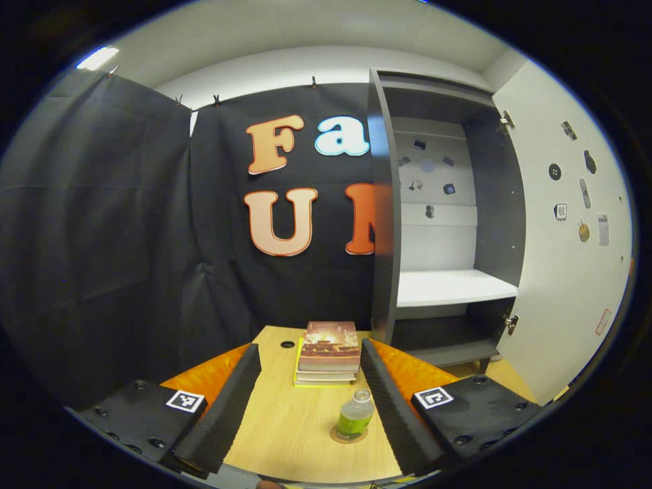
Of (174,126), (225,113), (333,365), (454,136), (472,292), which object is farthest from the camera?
(225,113)

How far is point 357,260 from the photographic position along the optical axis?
91.1 centimetres

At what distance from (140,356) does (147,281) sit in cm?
36.2

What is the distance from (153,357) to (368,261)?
103.8 cm

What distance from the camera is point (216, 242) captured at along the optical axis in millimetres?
983

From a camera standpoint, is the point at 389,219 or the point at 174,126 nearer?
the point at 389,219

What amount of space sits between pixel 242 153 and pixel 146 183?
495 millimetres

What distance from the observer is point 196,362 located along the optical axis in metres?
0.778

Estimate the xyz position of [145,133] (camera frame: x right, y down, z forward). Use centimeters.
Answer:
(-77.8, -57.0, 57.7)

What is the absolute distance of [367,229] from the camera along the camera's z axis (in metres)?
0.882

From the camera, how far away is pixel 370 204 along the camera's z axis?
2.840 ft

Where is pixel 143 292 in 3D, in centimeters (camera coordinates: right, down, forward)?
(-69.7, 21.0, 59.9)

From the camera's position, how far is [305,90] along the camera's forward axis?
2.870 ft

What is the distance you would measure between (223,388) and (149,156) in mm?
1045

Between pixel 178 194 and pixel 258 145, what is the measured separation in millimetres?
477

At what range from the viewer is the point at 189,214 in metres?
0.919

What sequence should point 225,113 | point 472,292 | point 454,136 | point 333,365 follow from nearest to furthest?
point 472,292, point 333,365, point 454,136, point 225,113

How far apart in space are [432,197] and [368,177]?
0.296 meters

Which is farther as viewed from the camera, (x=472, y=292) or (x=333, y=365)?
(x=333, y=365)

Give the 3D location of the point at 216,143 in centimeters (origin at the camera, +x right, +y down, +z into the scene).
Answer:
(-57.6, -62.5, 94.4)

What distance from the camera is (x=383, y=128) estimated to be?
0.412 m

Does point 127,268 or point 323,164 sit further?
point 323,164

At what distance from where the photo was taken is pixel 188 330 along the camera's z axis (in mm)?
798
